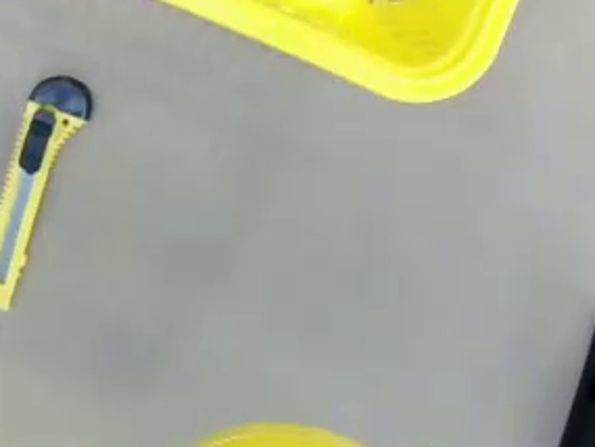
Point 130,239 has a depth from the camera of 43.5 centimetres.
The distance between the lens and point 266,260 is 43.9 centimetres.
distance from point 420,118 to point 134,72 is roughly 16.5 centimetres
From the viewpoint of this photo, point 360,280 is 44.3 centimetres away.
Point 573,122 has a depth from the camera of 43.0 centimetres.
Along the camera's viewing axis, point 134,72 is 41.8 centimetres out.
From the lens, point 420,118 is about 42.8 centimetres away.
